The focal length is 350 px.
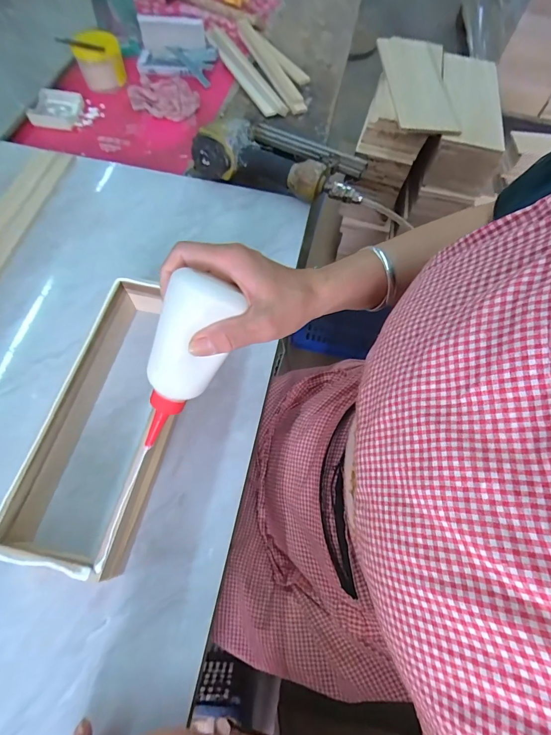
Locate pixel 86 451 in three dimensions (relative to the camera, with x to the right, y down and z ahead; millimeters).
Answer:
(-198, 88, 364)

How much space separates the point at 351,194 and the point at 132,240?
318 mm

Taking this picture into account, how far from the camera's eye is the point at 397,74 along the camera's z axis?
703mm

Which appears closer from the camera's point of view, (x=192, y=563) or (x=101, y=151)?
(x=192, y=563)

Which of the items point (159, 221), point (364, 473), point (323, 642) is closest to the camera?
point (364, 473)

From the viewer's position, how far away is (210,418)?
376mm

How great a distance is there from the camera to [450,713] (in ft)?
0.44

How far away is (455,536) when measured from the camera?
5.63 inches

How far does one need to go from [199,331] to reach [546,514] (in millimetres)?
218

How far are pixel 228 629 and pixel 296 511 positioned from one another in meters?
0.16

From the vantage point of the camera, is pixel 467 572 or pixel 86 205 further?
pixel 86 205

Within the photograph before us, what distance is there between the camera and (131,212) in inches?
19.83

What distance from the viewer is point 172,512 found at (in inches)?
13.48

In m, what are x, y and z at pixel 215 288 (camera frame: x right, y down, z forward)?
(-0.044, -0.059, 0.257)

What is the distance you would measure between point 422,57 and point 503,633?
37.07 inches

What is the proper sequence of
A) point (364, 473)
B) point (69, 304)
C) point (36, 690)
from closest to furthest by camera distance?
point (364, 473) → point (36, 690) → point (69, 304)

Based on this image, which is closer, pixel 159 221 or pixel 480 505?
pixel 480 505

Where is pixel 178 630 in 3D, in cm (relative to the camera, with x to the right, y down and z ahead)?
(-8.5, 23.2, 30.5)

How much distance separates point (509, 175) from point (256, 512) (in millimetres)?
1012

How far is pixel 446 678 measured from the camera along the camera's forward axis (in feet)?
0.45

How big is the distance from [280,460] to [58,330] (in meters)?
0.31

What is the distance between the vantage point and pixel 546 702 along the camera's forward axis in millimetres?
111

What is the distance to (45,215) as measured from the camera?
0.50 metres
